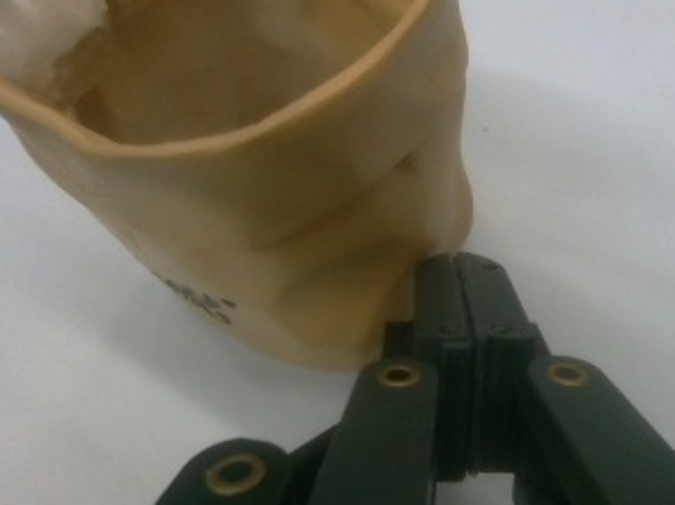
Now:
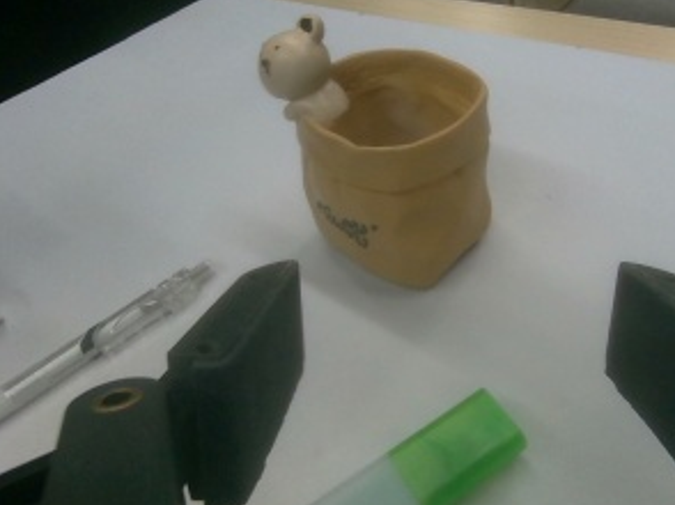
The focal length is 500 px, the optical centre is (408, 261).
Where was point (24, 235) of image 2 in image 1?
out of view
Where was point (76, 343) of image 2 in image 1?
out of view
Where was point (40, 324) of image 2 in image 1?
out of view
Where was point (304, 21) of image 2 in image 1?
out of view
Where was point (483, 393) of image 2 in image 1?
out of view
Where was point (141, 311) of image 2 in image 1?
out of view
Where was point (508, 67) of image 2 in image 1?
out of view
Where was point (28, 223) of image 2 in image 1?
out of view
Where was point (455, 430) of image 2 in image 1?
out of view
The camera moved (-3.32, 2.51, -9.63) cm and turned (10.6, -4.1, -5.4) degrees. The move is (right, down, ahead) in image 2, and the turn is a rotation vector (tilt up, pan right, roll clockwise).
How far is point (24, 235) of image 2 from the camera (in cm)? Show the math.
In image 1: out of view, so can't triangulate
Estimated depth ~ 28.5 cm
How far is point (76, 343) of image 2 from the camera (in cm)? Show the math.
In image 1: out of view, so can't triangulate
Estimated depth ~ 21.4 cm
